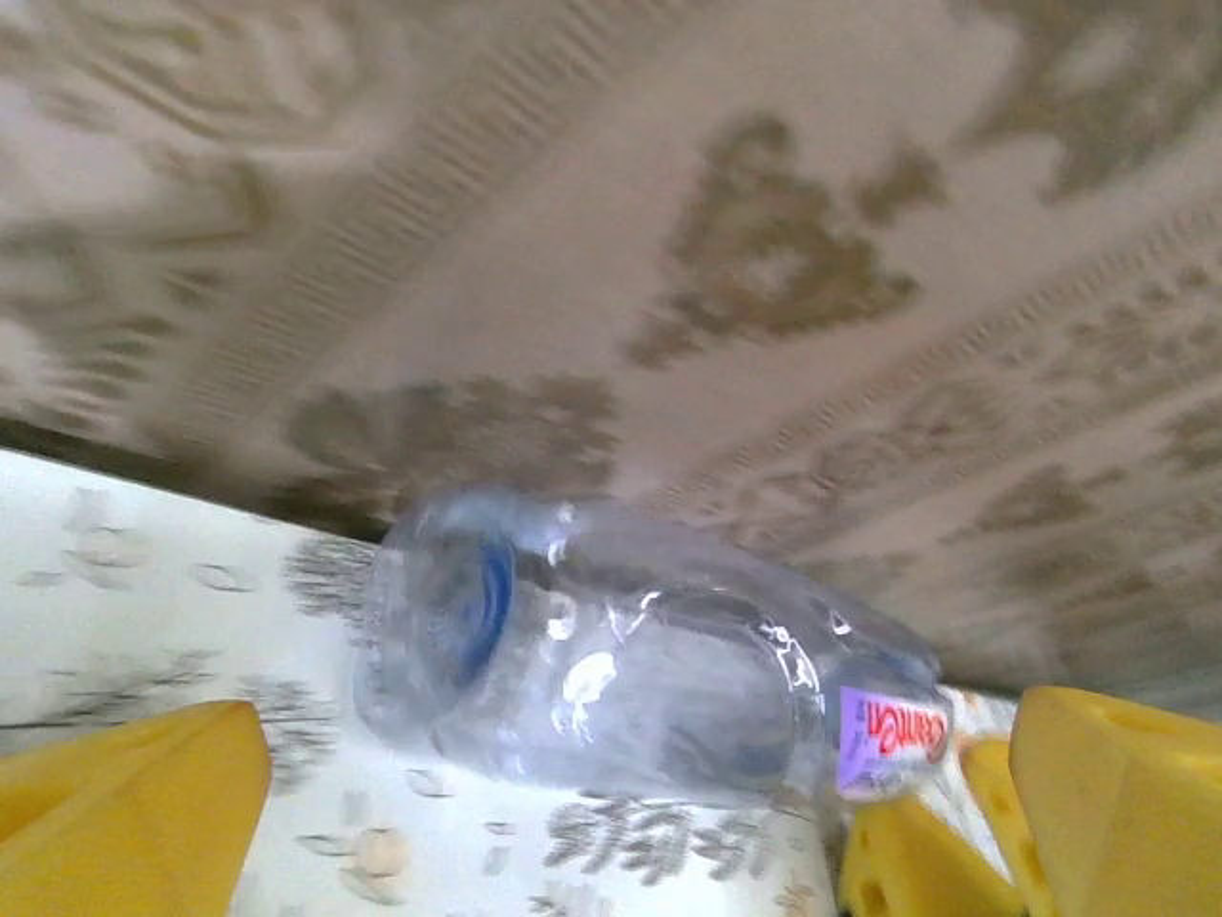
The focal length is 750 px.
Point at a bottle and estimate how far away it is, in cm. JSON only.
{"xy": [804, 698], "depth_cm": 17.0}
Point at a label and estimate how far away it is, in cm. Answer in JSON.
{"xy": [892, 736], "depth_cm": 17.7}
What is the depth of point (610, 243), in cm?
9.7
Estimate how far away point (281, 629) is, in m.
0.125
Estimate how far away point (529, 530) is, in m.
0.150
